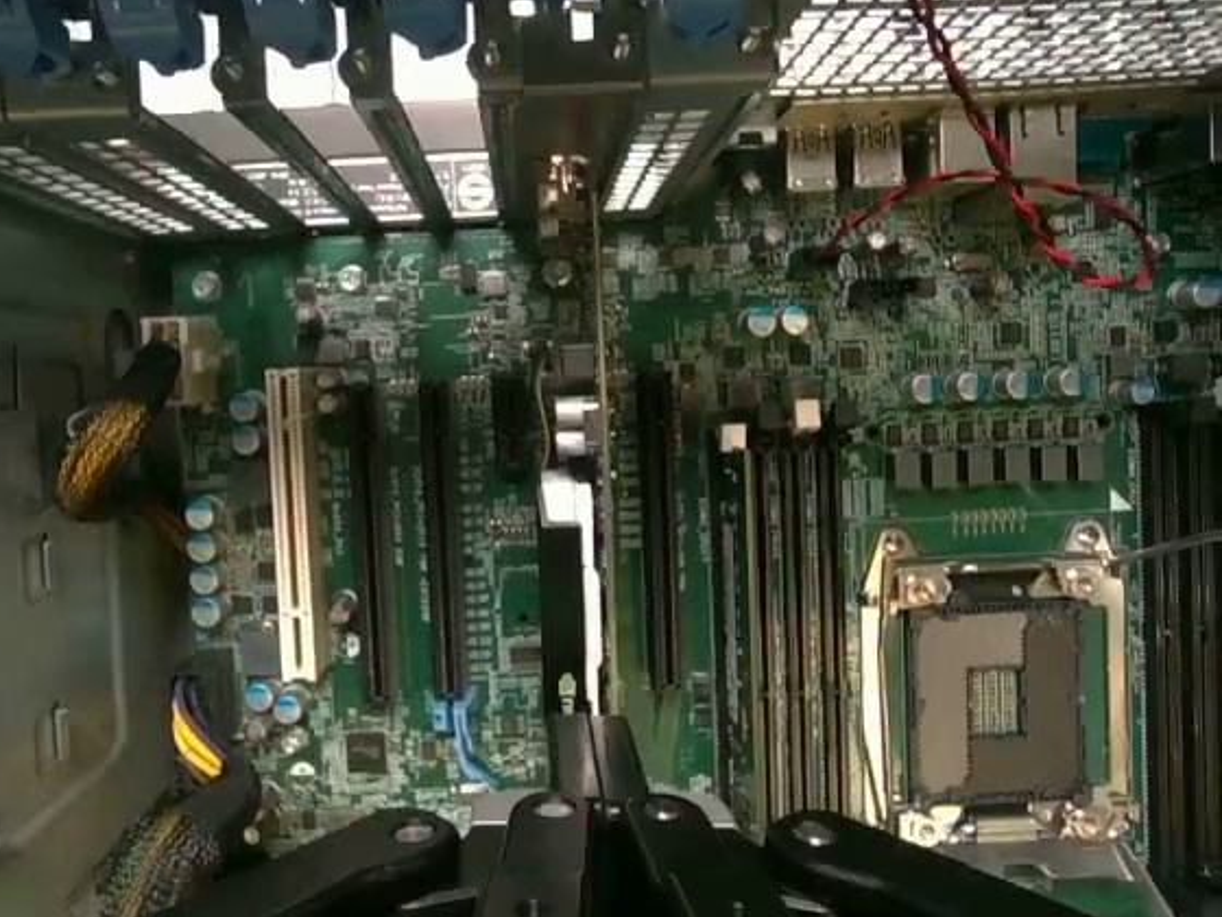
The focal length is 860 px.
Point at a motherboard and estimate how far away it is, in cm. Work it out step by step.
Position in the image: (876, 459)
Edges: (190, 503), (1205, 516)
Size in the image = sqrt((1205 - 190)^2 + (516 - 503)^2) = 1015 px
Real size ≈ 28.5 cm
Distance = focal length * real size / size in the image = 860 * 28.5 / 1015 = 24.1 cm
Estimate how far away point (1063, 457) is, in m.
0.24
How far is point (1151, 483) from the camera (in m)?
0.24
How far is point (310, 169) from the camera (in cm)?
18.1
